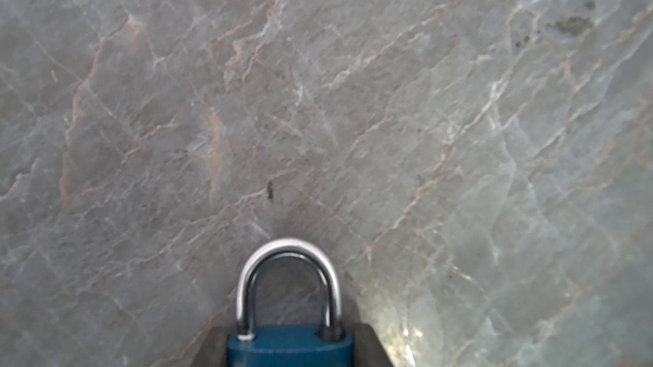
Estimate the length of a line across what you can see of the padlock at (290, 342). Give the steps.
Real span ≈ 3.5 cm
Edge pixels: (228, 342), (352, 342)
Span in pixels = 352 − 228 = 124 px
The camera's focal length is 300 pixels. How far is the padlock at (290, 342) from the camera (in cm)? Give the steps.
Distance from the camera = focal length × real span / span in pixels = 300 × 3.5 / 124 = 8.5 cm
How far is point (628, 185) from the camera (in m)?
0.096
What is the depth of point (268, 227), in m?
0.098
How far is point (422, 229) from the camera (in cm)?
9.7
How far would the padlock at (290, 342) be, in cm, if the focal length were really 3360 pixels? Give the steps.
Distance from the camera = focal length × real span / span in pixels = 3360 × 3.5 / 124 = 94.8 cm
